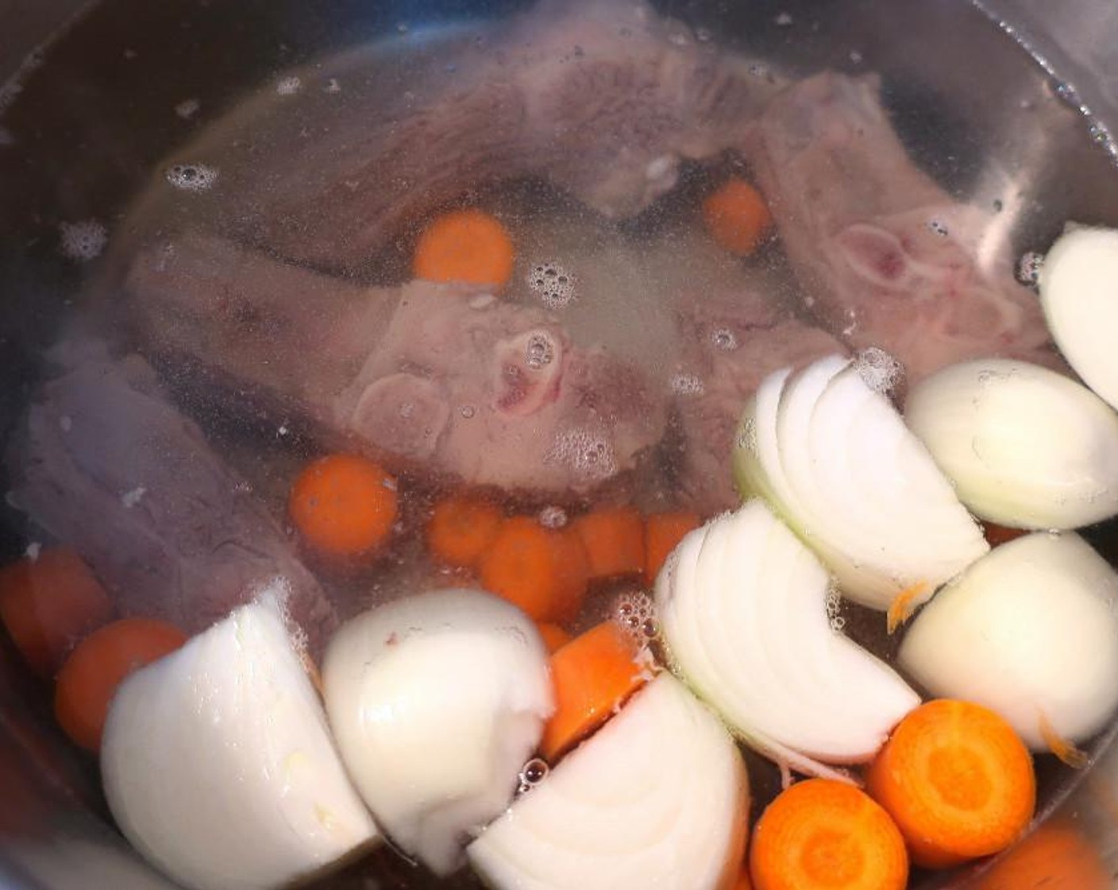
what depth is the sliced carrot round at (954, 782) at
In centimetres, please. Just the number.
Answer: 31.5
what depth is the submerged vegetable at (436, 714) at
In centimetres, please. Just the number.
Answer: 30.8
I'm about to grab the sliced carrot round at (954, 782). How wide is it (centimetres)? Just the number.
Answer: 3.4
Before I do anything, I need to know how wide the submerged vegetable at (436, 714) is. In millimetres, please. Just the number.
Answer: 55
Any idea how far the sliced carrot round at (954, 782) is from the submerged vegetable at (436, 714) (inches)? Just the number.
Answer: 4.2
